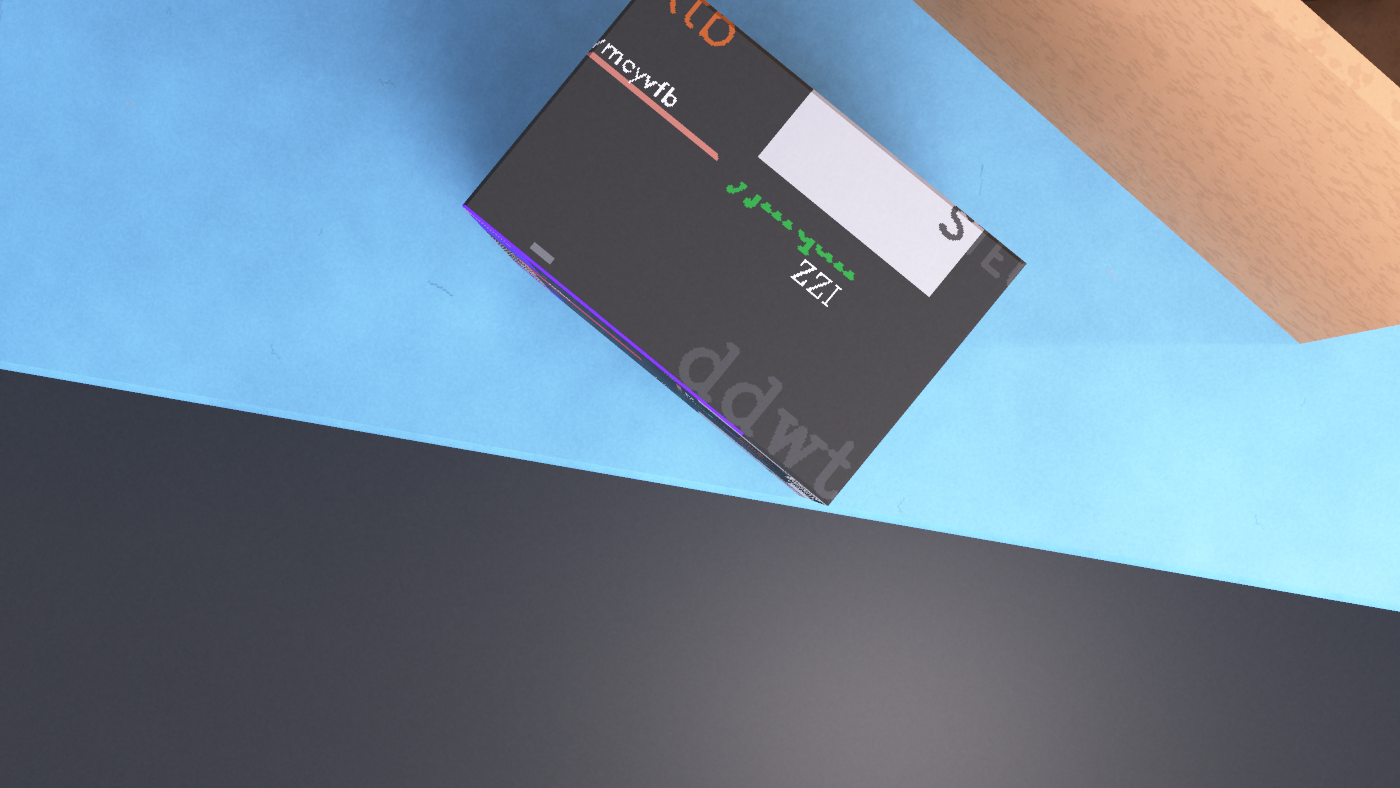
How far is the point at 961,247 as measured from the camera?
0.531 meters

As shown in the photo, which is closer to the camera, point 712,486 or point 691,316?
point 691,316

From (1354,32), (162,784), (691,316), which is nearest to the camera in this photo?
(691,316)

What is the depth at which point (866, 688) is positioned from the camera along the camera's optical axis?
54.91 inches

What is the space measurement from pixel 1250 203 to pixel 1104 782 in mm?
832

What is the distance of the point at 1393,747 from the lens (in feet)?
4.572

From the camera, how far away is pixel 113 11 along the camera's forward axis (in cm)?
69.4

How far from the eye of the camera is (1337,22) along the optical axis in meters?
0.691

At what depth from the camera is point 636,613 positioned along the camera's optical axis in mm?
1396

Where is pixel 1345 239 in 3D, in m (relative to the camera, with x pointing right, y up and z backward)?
(0.135, 0.032, -0.565)

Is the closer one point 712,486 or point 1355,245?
point 1355,245

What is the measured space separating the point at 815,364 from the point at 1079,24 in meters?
0.107

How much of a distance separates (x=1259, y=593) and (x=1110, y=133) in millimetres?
787

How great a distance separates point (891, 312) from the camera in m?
0.531

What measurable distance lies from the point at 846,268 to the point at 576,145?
5.9 centimetres

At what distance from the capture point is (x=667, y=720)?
139.4cm

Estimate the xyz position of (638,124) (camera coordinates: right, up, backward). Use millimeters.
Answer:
(-12, 53, -532)

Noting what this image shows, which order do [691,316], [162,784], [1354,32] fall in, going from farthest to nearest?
1. [162,784]
2. [1354,32]
3. [691,316]

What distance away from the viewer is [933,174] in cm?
69.3

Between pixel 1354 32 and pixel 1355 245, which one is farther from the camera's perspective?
pixel 1354 32

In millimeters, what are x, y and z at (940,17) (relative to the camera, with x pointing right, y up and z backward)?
(61, 96, -686)

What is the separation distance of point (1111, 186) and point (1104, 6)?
0.473 feet

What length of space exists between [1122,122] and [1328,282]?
0.061 meters
